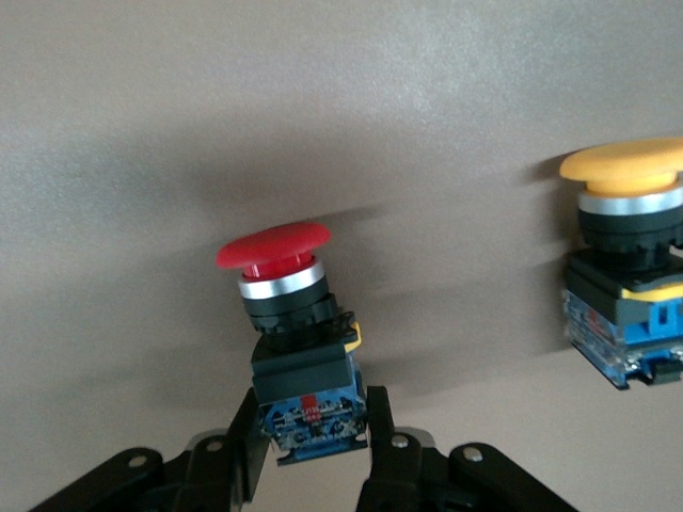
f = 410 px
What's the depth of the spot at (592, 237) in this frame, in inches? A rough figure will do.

Approximately 5 inches.

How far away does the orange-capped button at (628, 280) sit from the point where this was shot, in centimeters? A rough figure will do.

Approximately 13 centimeters.

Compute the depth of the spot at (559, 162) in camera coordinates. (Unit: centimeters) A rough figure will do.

Approximately 15 centimeters.

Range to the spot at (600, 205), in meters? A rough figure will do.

Approximately 0.13 meters.

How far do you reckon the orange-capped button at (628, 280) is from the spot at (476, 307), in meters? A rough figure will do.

Approximately 0.05 meters.

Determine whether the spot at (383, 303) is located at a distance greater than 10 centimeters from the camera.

Yes.

